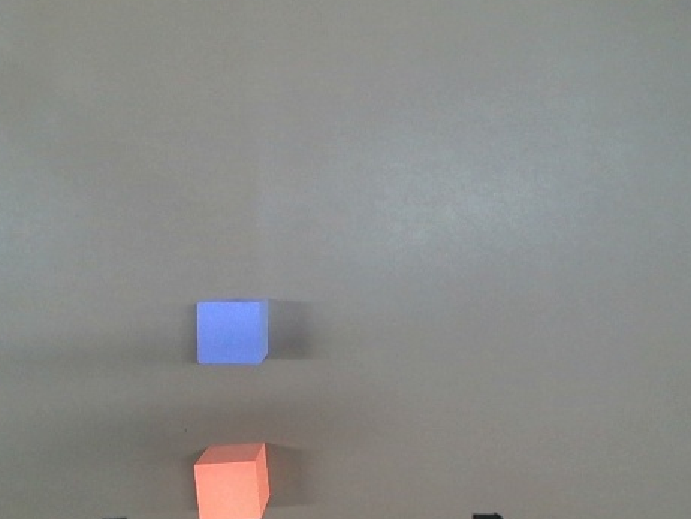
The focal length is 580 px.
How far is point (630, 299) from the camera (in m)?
0.602
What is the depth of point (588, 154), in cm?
58.5
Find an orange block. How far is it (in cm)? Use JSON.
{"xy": [232, 477], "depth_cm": 57.1}
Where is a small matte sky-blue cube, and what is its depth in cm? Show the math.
Position in the image: (232, 326)
Edge pixels: (198, 332), (268, 332)
Apparent size = 268 - 198 = 70 px
True size ≈ 6.7 cm
Depth = focal length × true size / apparent size = 580 × 6.7 / 70 = 55.5 cm
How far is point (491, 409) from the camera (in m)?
0.619
